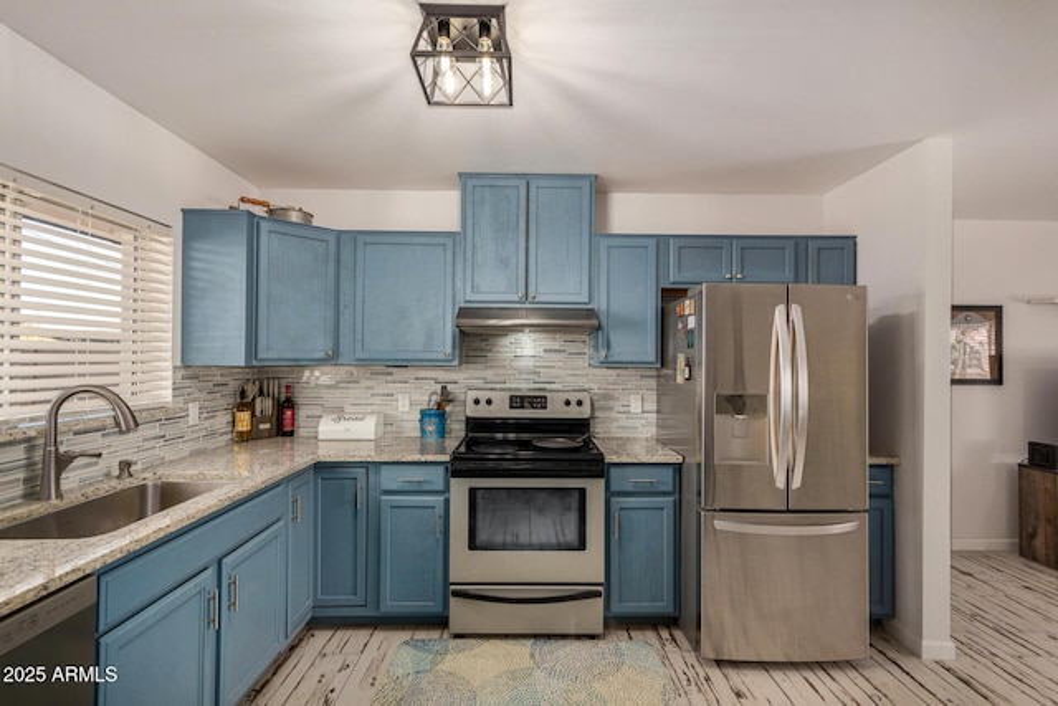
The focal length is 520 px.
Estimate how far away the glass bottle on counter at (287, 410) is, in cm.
318.3
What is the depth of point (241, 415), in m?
2.963
